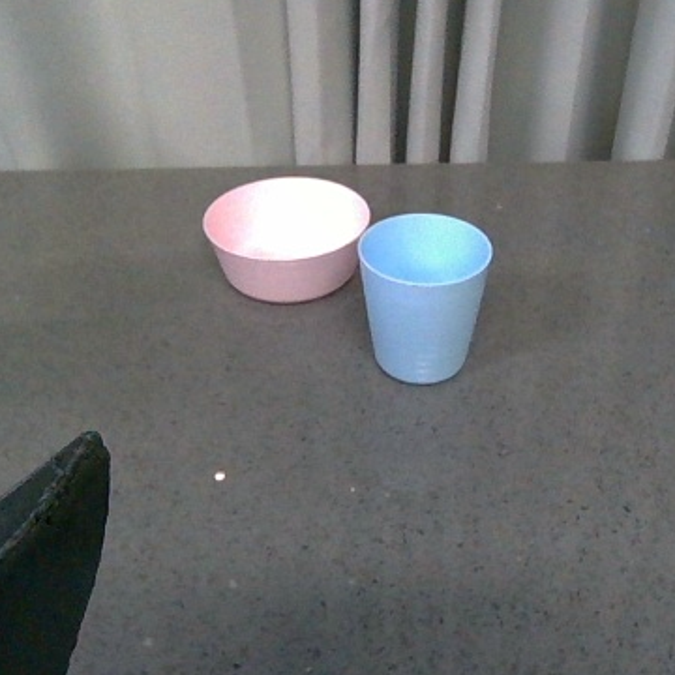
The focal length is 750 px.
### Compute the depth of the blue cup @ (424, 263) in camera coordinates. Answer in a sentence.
By my estimate, the blue cup @ (424, 263) is 0.472 meters from the camera.

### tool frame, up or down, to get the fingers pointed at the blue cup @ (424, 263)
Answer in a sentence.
For pointing at the blue cup @ (424, 263), the required vertical shift in the gripper's own frame is down.

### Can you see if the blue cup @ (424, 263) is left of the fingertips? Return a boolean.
False

